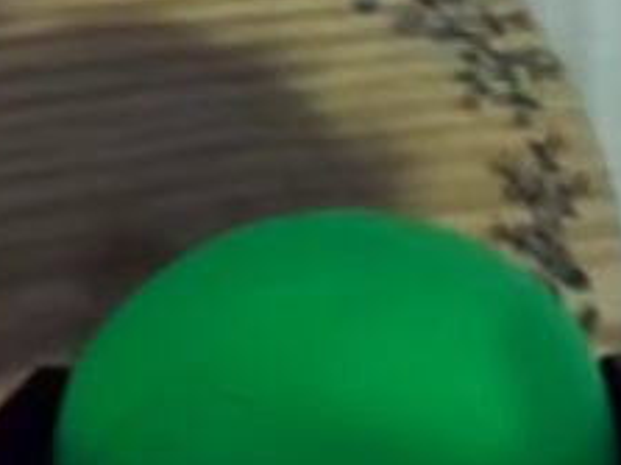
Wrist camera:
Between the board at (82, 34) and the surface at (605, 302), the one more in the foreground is the board at (82, 34).
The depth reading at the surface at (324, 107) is 8.5 inches.
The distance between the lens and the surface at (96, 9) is 7.9 inches.
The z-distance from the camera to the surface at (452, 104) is 8.7 inches.
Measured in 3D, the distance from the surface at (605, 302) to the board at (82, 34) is 5.2 inches.
